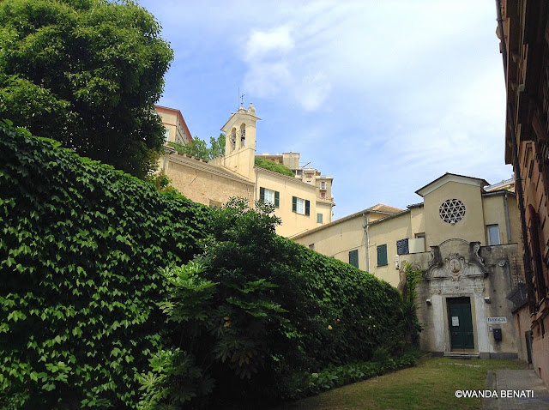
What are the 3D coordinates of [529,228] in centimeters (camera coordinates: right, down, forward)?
(762, 70, 1314)

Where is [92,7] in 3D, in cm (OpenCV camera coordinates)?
(-635, -688, 1531)

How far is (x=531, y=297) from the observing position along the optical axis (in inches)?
475

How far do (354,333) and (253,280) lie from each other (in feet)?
26.5

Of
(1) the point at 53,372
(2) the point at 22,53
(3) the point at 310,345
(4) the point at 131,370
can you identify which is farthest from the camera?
(2) the point at 22,53

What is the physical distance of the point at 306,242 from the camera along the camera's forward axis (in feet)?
118

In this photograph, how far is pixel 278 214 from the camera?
39125 mm

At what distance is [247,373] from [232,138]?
35.6 meters

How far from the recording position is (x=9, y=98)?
41.8ft

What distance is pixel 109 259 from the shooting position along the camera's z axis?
7.38 meters

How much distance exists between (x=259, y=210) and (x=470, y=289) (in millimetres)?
16826

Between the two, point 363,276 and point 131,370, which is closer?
point 131,370

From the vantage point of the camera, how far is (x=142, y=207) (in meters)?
8.32

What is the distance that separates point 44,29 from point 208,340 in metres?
11.6

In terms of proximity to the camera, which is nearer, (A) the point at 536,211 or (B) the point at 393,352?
(A) the point at 536,211

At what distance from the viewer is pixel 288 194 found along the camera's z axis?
137ft

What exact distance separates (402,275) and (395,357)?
307 inches

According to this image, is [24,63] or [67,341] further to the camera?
[24,63]

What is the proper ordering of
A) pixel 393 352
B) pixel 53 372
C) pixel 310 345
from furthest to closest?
pixel 393 352, pixel 310 345, pixel 53 372

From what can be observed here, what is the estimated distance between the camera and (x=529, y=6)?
5.56 meters

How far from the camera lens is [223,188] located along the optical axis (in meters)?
34.8

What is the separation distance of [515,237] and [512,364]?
8.20m

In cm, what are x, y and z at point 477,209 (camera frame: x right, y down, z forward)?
(1097, 26, 2378)
